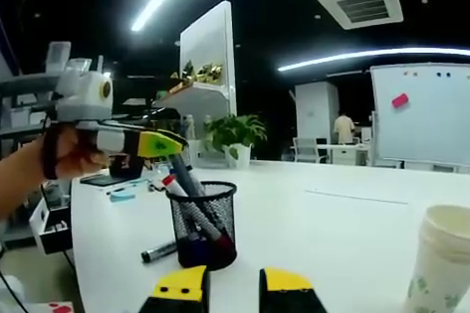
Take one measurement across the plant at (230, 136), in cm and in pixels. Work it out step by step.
True size ≈ 33.1 cm
Opposite edges: (212, 144), (264, 124)
Size in pixels = √((264 - 212)² + (144 - 124)²) = 56 px
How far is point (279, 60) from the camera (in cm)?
410.7
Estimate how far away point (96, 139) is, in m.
0.203
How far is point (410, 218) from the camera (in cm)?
29.9
